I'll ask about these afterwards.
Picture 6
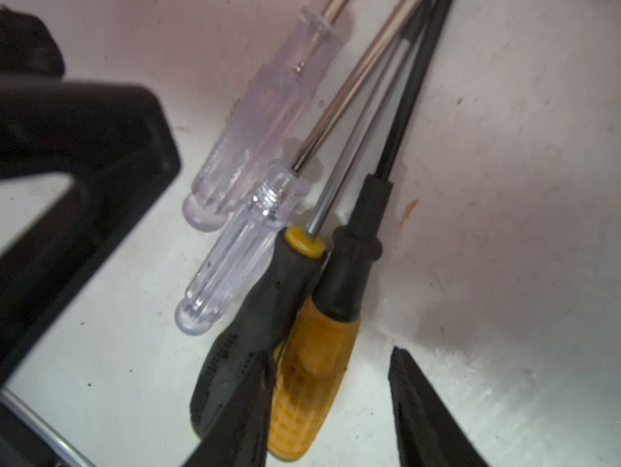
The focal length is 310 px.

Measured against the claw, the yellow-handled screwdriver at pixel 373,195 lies right.
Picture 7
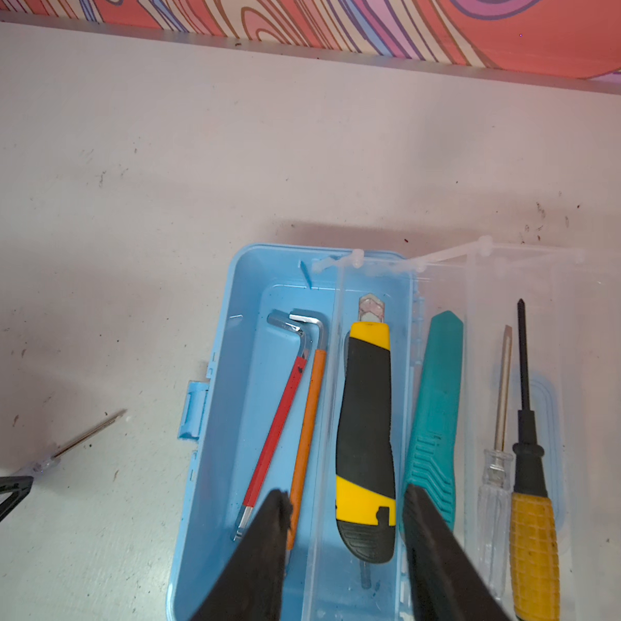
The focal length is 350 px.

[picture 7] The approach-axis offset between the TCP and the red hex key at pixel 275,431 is 17.4 cm.
